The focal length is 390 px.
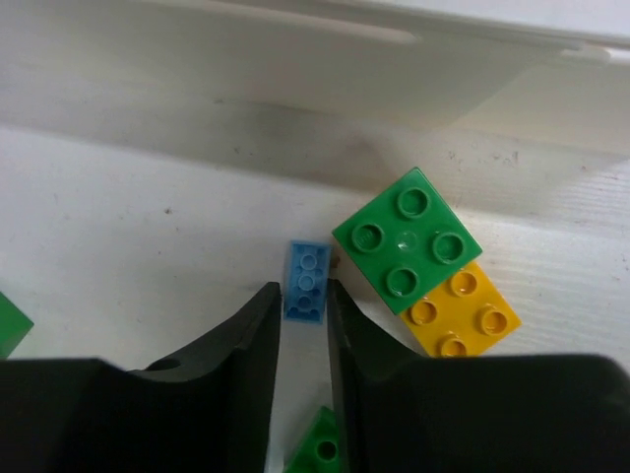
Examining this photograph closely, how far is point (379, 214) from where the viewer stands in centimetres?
11.2

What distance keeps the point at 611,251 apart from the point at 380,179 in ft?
0.30

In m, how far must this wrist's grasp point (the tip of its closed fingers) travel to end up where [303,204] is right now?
0.03

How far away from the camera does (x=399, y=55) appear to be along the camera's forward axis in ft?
0.25

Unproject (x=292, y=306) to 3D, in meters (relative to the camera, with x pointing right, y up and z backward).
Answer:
(-0.009, -0.026, -0.149)

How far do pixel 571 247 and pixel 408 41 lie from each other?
0.381 feet

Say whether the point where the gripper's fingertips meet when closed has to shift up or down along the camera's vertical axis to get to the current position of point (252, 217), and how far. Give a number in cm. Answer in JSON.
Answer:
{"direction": "up", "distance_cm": 2.8}

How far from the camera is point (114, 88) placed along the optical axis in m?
0.16

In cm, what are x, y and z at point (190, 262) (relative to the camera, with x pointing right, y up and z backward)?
(-5.1, -0.9, -15.8)

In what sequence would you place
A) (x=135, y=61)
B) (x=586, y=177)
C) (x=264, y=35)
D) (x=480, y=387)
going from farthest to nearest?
(x=586, y=177) > (x=135, y=61) > (x=264, y=35) > (x=480, y=387)

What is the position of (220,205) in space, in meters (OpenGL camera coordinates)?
(-0.038, 0.014, -0.156)

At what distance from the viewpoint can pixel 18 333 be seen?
0.522 feet

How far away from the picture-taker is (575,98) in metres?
0.09

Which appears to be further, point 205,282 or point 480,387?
point 205,282

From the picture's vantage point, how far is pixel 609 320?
0.14 m

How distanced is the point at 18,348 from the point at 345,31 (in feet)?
0.61

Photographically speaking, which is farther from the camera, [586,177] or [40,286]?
[40,286]

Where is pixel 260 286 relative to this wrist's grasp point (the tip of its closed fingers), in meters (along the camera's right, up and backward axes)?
(-0.017, 0.001, -0.006)

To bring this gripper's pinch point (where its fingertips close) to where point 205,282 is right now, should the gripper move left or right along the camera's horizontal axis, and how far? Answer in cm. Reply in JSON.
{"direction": "left", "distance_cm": 4.0}

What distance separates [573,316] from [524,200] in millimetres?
48

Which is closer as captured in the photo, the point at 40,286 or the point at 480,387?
the point at 480,387

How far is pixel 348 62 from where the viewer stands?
3.42 inches

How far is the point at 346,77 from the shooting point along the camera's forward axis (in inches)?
3.90

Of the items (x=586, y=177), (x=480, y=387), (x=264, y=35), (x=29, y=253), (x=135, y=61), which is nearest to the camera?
(x=480, y=387)

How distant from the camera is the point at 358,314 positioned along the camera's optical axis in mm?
106

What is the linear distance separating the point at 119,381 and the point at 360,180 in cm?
12.3

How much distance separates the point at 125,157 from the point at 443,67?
13.1 centimetres
